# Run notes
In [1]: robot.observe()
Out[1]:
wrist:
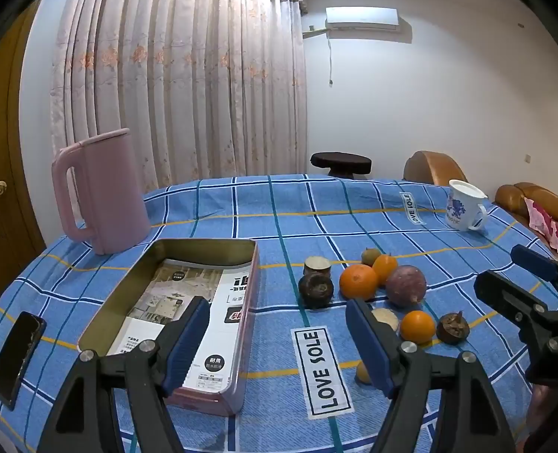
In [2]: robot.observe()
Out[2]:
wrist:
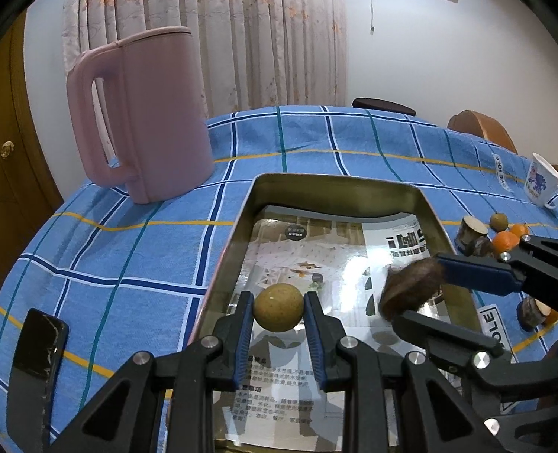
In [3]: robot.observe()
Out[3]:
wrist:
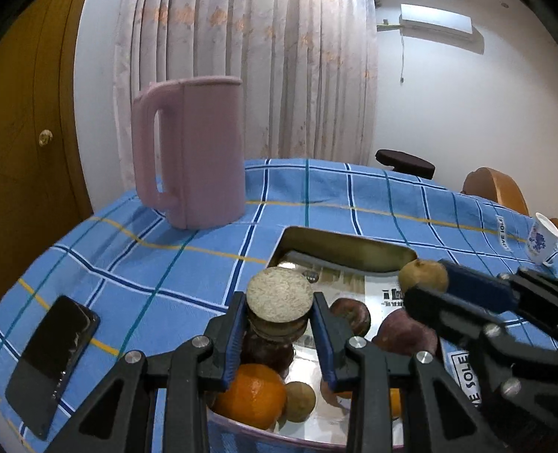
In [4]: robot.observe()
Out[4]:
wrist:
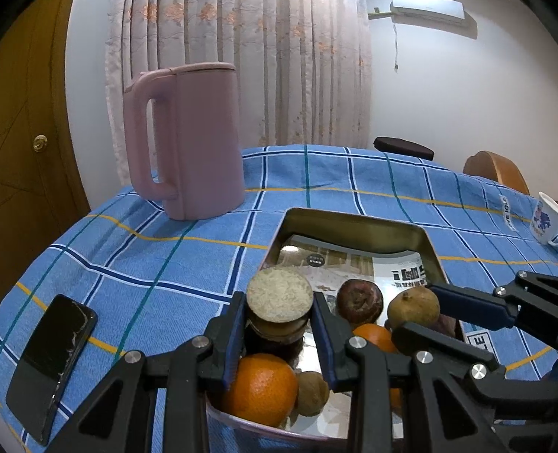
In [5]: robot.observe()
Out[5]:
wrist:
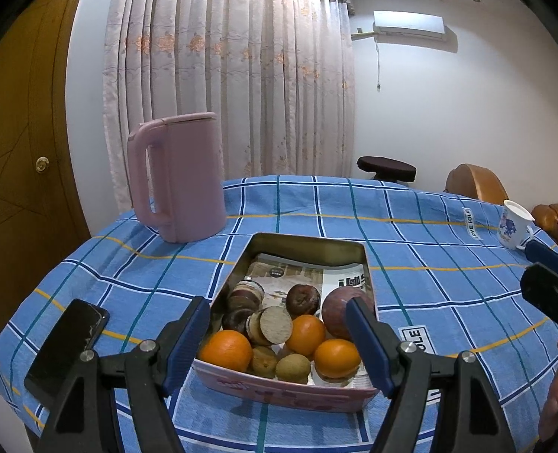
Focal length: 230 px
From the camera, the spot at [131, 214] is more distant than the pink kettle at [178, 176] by 8.1 centimeters.
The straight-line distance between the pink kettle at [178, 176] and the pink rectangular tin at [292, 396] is 32.8 centimeters.
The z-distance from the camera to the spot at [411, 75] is 180.1 centimeters.
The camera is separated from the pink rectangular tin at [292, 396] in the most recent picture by 12.8 centimeters.
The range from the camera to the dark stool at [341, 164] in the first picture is 203.7 centimeters.
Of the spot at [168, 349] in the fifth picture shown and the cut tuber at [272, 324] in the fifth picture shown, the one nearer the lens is the spot at [168, 349] in the fifth picture shown.
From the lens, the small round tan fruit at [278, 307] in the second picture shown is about 10.3 centimeters away.
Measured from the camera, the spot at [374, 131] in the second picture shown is 33.2 centimeters away.
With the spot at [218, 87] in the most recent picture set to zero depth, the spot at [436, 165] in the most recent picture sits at 109.3 centimeters.
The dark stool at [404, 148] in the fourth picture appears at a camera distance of 175.5 centimeters.
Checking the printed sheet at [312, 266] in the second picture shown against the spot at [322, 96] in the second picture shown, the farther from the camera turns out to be the spot at [322, 96] in the second picture shown.
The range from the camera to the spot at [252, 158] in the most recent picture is 136.3 centimeters.
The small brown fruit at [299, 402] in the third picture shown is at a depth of 11.0 centimeters.
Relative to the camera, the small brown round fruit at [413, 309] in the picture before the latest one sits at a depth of 9.0 centimeters.
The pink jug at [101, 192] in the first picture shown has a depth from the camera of 29.6 centimeters.
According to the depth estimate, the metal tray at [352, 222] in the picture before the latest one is 22.7 centimeters from the camera.
